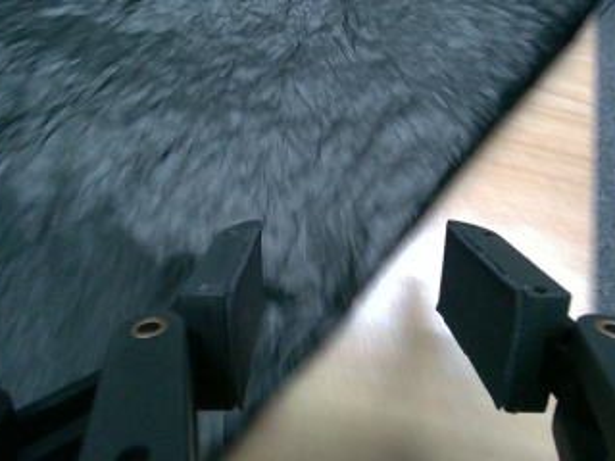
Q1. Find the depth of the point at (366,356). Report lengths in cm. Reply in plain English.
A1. The depth of the point at (366,356) is 12.7 cm.

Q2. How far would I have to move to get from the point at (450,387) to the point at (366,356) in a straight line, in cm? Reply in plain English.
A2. From the point at (450,387) to the point at (366,356) it is 2.6 cm.

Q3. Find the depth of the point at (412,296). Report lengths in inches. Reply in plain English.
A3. The camera sees the point at (412,296) at a depth of 5.2 in.

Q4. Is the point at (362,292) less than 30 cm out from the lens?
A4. yes

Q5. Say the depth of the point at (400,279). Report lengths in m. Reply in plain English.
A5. Relative to the camera, the point at (400,279) sits at a depth of 0.130 m.

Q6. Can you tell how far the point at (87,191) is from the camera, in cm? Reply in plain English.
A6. Measured from the camera, the point at (87,191) is 13.5 cm away.

